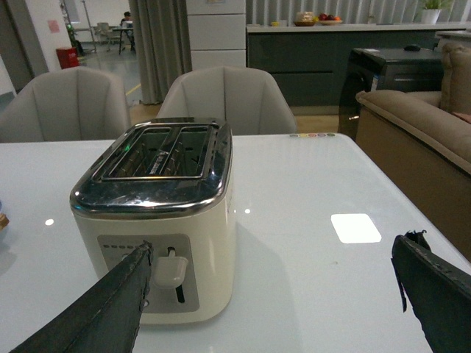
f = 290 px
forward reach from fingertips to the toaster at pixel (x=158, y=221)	4.9 inches
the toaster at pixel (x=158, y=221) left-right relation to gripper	left
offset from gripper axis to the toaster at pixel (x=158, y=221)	left 3.0 inches, down 3.4 inches
